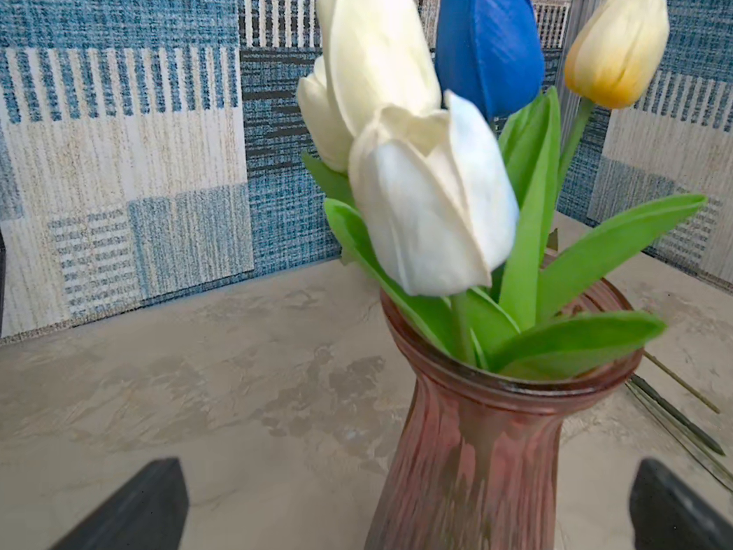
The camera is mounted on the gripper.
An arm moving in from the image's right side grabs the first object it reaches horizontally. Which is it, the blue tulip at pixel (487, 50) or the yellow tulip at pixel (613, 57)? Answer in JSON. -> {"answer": "the yellow tulip"}
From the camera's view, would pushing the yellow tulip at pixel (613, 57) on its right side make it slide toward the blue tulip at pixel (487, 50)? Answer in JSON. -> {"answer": "yes"}
